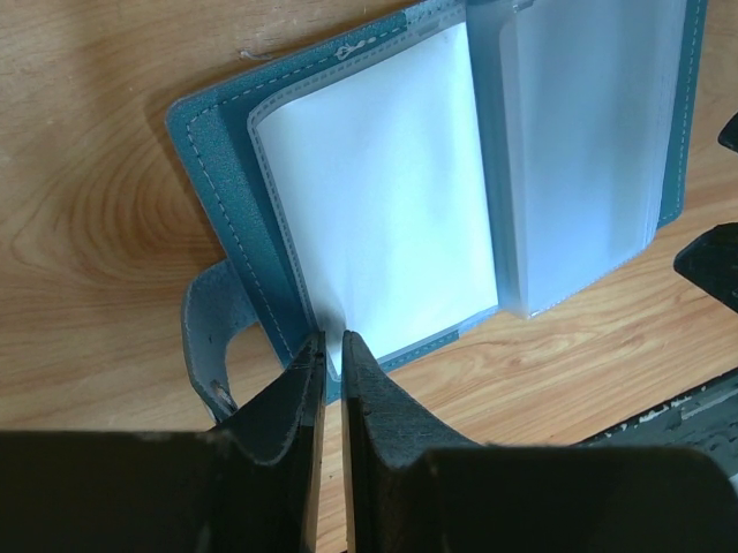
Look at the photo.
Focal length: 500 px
What distance separates the surface at <506, 404> from the camera?
A) 80.4 centimeters
B) 21.5 centimeters
C) 41.6 centimeters
Answer: B) 21.5 centimeters
From where this photo was taken, how far away is the surface at <99, 116>?
A) 16.6 centimeters
B) 10.0 centimeters
Answer: B) 10.0 centimeters
Tell me how far into the scene the surface at <201, 290> sits, measured from the camera.
A) 18.2 centimeters
B) 12.2 centimeters
Answer: B) 12.2 centimeters
